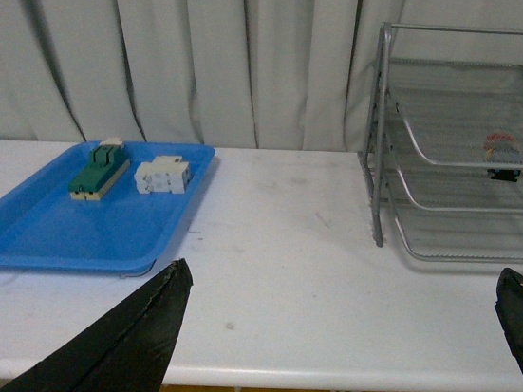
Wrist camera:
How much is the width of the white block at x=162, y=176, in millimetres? 85
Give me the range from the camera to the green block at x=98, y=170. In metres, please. 0.606
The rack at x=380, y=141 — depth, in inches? 20.0
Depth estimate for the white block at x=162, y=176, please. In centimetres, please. 59.3
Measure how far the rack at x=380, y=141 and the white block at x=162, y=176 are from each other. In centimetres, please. 33.7
